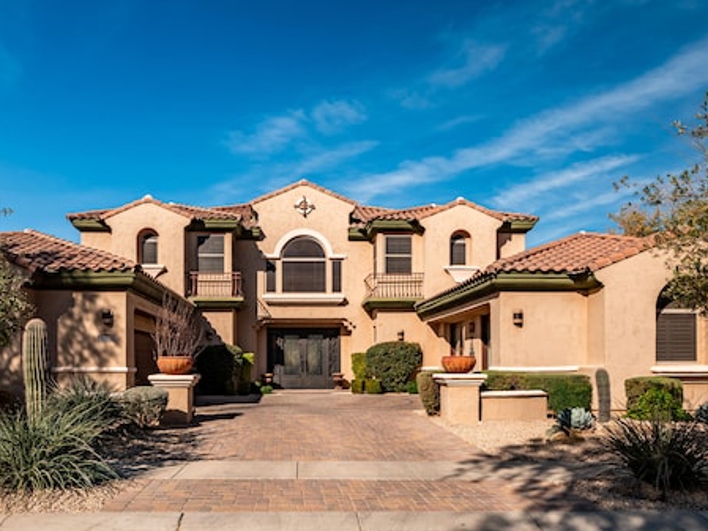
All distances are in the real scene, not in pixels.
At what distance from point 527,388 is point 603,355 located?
221 centimetres

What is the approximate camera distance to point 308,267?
92.5 ft

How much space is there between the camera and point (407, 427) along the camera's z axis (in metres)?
15.3

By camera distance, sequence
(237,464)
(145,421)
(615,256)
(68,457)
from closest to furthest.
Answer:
(68,457)
(237,464)
(145,421)
(615,256)

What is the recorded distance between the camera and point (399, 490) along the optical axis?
910cm

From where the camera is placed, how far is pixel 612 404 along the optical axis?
17.1 m

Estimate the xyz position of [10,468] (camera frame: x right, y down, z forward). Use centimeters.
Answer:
(-411, 244, 814)

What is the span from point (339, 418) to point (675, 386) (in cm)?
770

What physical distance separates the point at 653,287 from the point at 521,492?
1008cm

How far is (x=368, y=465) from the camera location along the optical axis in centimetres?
1083

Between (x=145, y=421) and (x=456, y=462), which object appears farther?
(x=145, y=421)

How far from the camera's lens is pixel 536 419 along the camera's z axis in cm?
1581

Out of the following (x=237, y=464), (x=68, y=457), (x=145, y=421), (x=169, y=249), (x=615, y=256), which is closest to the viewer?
(x=68, y=457)

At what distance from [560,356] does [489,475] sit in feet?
27.5

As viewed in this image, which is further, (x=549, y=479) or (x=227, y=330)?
(x=227, y=330)

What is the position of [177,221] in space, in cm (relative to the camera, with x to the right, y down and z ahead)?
(-659, -165, 2583)

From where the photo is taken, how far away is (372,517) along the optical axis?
778 cm

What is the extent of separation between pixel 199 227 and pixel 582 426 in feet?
55.6

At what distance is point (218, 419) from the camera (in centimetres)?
1672

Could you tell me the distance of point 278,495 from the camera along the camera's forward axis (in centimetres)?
868

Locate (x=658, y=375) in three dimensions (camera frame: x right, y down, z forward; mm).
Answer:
(7149, 2604, 17217)

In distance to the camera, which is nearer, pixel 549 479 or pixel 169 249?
pixel 549 479

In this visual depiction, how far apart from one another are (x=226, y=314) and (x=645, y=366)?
48.1 feet
